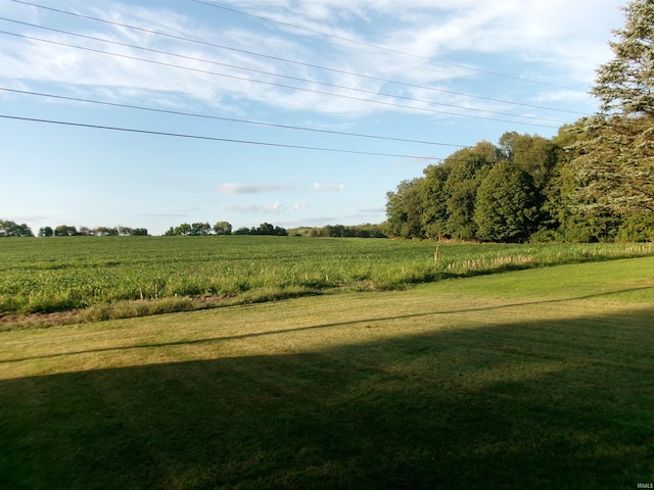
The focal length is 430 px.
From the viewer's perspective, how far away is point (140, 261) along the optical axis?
4309 centimetres

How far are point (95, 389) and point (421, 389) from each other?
4518 mm

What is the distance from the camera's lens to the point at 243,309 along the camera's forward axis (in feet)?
46.6

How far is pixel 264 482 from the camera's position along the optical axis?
11.6 feet

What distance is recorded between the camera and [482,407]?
4770mm

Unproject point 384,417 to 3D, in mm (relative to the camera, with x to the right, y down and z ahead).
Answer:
(622, 1855, 4664)

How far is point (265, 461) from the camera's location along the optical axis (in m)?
3.84

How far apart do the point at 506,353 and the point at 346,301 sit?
8.31 m

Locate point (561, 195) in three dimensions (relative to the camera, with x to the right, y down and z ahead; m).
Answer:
(29.92, -6.32, 55.25)

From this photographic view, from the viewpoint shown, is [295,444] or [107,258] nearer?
[295,444]

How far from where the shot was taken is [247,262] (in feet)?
126

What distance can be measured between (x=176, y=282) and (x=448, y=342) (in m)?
15.9

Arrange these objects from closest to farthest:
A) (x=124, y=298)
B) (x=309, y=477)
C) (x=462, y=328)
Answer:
1. (x=309, y=477)
2. (x=462, y=328)
3. (x=124, y=298)

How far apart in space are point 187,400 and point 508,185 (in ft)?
199

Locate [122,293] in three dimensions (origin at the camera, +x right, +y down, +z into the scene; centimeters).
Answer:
(-827, 196, 1748)

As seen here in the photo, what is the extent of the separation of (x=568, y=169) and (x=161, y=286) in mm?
51262

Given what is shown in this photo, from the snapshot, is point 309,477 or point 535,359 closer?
point 309,477

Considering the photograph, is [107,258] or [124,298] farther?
[107,258]

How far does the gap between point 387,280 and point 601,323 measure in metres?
11.7

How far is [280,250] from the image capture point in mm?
58250

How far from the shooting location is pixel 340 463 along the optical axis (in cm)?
374

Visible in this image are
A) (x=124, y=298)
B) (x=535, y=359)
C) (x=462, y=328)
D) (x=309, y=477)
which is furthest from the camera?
(x=124, y=298)

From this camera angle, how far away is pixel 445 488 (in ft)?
10.9
